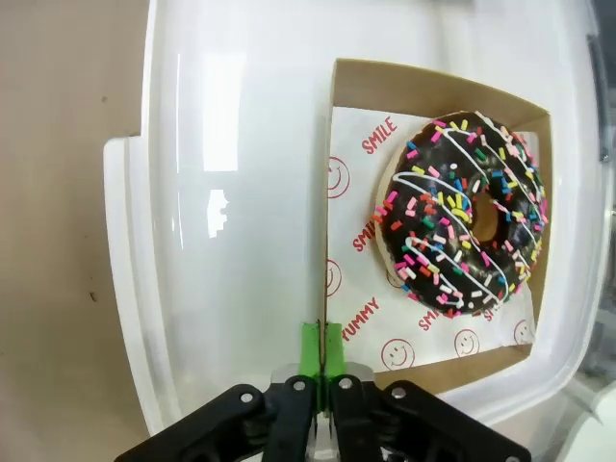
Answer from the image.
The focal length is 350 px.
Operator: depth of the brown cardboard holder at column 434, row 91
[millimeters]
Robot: 129 millimeters
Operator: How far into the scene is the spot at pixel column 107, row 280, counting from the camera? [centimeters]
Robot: 14.9 centimeters
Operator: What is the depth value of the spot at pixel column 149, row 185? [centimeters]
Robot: 12.3 centimeters
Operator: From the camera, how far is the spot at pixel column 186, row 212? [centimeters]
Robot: 14.6 centimeters
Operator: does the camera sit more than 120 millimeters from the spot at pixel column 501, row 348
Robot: yes
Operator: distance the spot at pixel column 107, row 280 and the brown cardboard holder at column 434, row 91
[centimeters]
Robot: 17.2 centimeters
